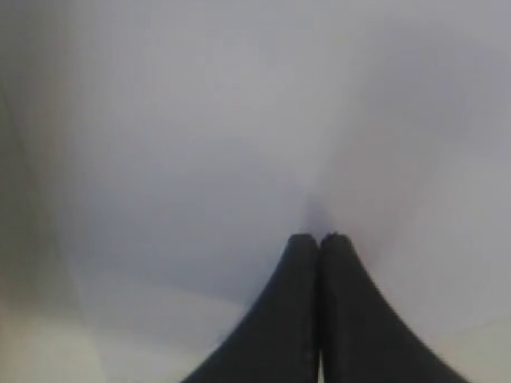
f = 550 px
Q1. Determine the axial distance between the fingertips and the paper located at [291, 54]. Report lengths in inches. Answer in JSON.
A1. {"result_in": 0.7}

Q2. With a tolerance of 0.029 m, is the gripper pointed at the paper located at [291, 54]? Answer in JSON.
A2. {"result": false}

